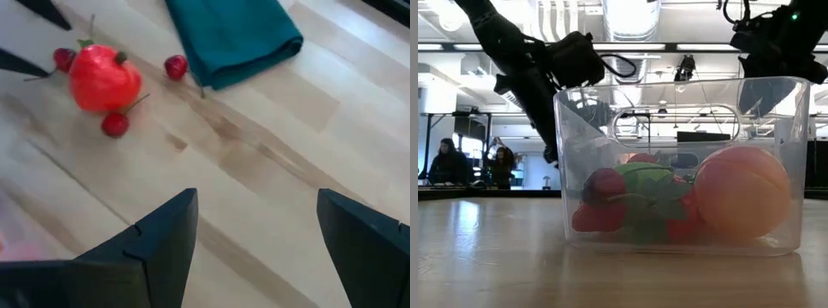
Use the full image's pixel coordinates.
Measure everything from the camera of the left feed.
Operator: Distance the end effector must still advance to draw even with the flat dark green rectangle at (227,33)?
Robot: around 225 millimetres
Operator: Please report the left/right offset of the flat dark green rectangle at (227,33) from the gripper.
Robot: 23 millimetres to the left
